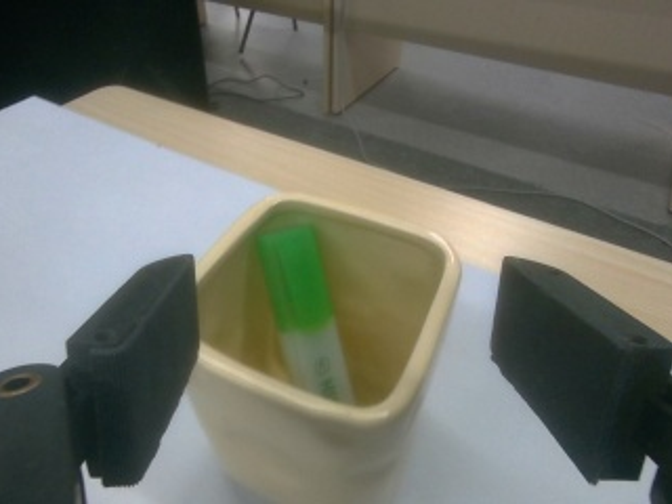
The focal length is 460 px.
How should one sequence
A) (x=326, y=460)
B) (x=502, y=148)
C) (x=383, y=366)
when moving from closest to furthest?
1. (x=326, y=460)
2. (x=383, y=366)
3. (x=502, y=148)

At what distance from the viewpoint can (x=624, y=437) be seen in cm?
7.2

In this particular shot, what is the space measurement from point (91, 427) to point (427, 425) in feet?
0.66

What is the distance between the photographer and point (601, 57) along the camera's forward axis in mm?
1322

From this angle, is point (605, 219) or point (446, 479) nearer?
point (446, 479)

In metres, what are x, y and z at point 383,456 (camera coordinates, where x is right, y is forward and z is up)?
(0.014, 0.134, -0.060)

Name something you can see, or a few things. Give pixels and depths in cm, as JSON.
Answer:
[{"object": "cream cup", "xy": [324, 418], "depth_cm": 11.9}]

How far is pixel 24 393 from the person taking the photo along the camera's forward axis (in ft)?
0.19

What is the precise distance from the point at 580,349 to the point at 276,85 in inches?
83.02

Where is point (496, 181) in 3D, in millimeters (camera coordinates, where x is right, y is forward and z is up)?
(534, 1564, 236)

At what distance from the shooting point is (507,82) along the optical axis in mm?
2098

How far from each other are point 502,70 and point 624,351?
94.94 inches

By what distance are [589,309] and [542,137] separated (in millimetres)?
1898

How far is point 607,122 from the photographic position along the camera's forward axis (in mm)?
1871

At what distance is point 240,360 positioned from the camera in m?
0.19

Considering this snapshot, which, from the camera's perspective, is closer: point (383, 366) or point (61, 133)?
point (383, 366)

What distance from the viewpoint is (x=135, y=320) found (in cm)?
6.9

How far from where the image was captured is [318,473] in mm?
145
